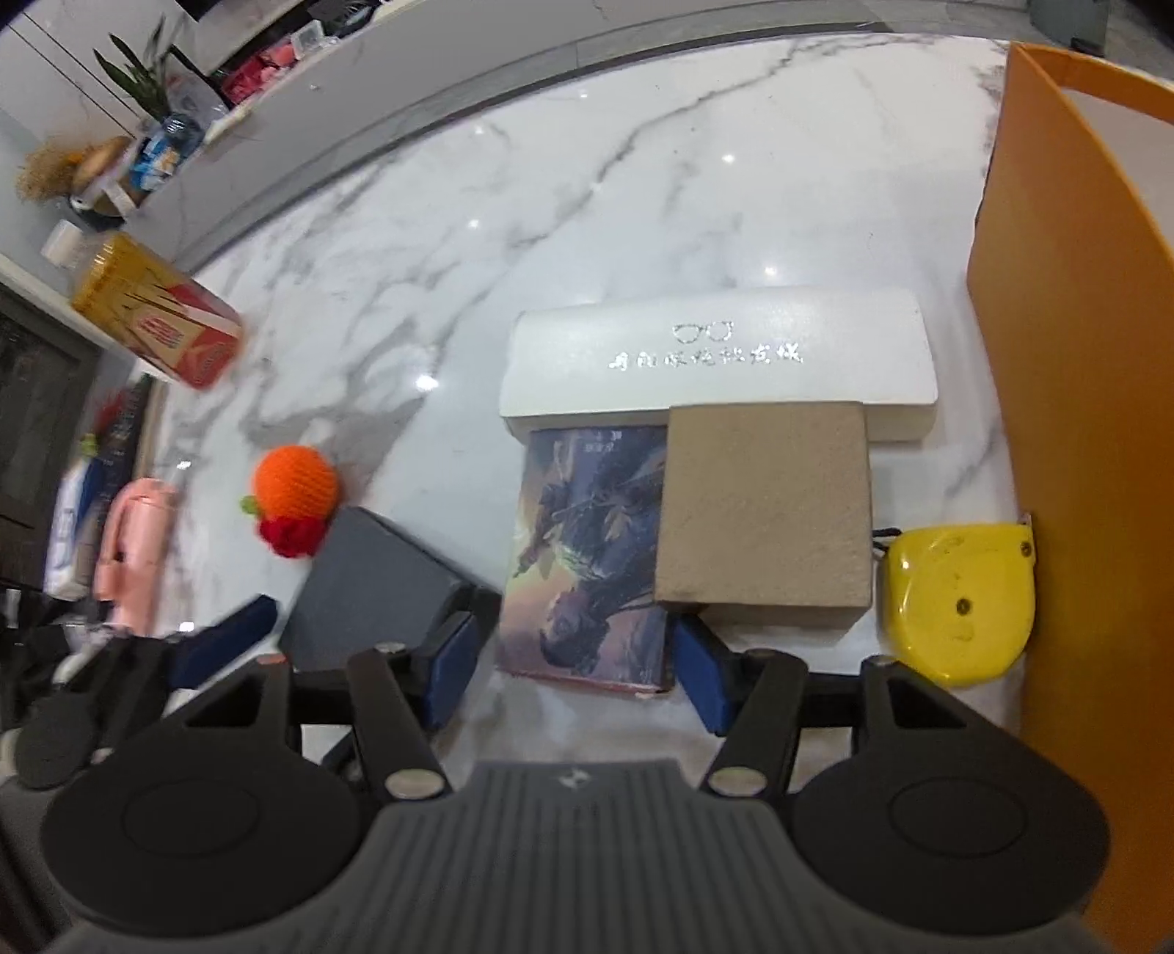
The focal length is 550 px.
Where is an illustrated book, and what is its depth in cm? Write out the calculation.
Location: (588, 551)
Edge pixels: (583, 429), (583, 686)
Apparent size = 686 - 429 = 257 px
Real size ≈ 8.3 cm
Distance from the camera = focal length · real size / apparent size = 550 · 8.3 / 257 = 17.8 cm
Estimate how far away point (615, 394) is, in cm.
17.8
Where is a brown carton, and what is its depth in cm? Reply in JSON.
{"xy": [764, 507], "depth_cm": 14.0}
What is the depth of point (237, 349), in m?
0.342
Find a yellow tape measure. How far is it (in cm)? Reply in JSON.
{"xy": [954, 595], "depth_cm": 13.2}
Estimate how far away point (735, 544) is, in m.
0.139
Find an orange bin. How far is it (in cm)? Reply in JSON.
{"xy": [1043, 368], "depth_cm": 11.4}
